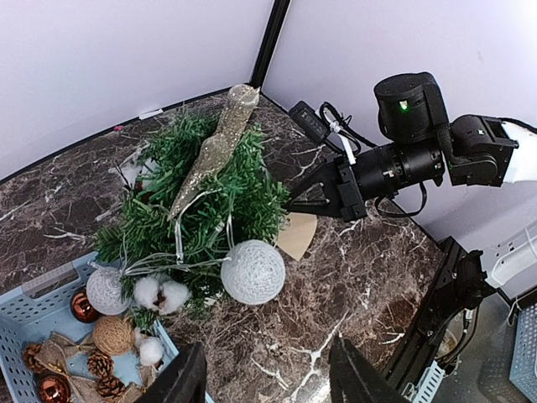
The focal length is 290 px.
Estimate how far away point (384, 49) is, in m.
0.561
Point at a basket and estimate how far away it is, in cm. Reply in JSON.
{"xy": [28, 319], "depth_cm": 28.9}
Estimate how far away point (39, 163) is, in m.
0.462
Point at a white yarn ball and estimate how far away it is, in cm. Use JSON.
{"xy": [252, 276], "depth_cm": 20.1}
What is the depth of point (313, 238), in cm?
52.5
